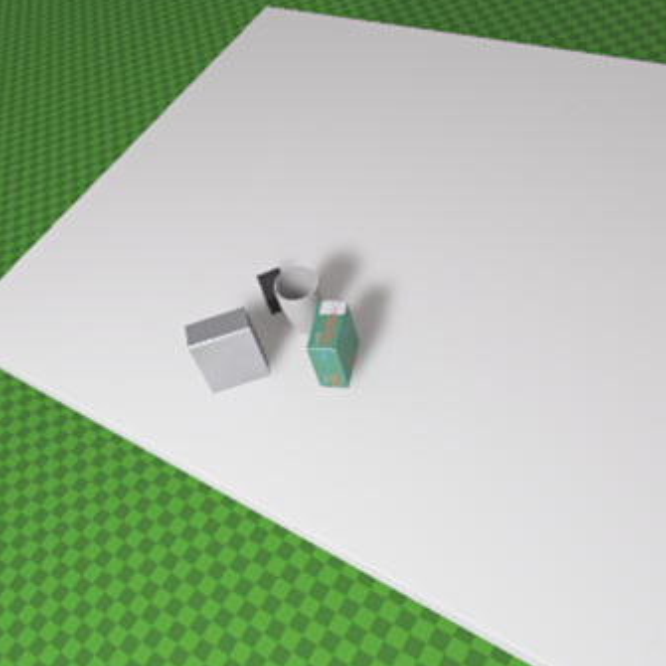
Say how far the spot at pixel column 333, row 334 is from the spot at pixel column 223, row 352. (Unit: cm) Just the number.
13

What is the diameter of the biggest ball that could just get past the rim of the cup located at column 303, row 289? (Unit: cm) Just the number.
5

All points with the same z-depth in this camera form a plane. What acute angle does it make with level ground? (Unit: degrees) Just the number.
39

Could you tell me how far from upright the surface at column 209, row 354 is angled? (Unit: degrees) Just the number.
0

